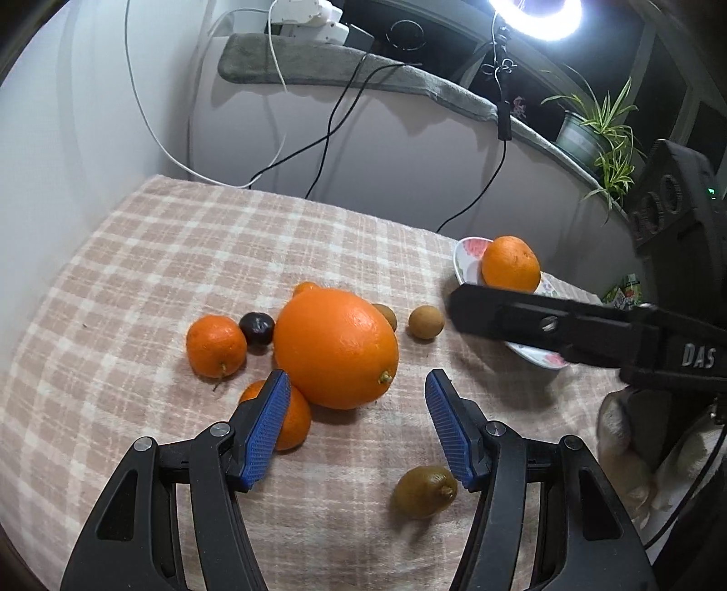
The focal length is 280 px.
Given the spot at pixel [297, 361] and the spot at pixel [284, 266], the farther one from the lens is the spot at pixel [284, 266].
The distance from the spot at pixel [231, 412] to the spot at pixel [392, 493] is one hundred three millimetres.
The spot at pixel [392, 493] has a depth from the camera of one hundred thirty-three millimetres.
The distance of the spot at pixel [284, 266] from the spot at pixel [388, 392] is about one hundred thirty-one millimetres.
